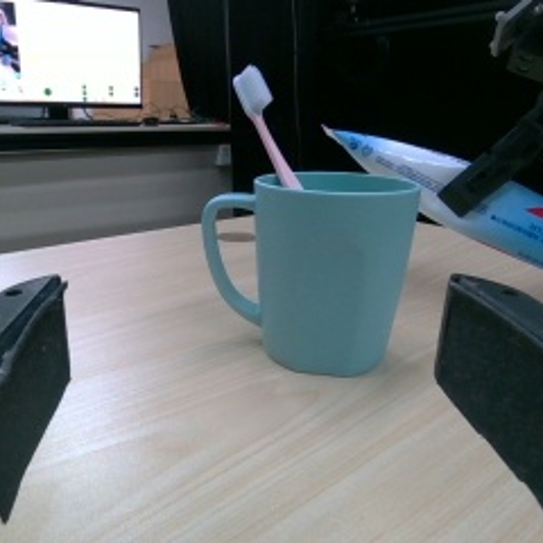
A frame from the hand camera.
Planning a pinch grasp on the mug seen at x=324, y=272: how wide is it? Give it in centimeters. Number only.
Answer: 11
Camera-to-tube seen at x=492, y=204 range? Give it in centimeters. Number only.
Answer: 32
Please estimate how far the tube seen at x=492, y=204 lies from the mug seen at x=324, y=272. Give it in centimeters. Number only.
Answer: 16
